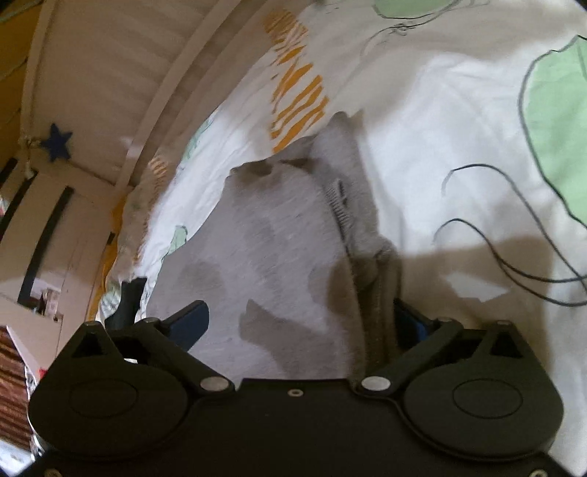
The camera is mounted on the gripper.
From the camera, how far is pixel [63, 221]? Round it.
42 inches.

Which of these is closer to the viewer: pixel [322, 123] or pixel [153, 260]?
Pixel [322, 123].

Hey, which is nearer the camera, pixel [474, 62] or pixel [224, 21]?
Pixel [474, 62].

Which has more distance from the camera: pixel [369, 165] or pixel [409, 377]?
Pixel [369, 165].

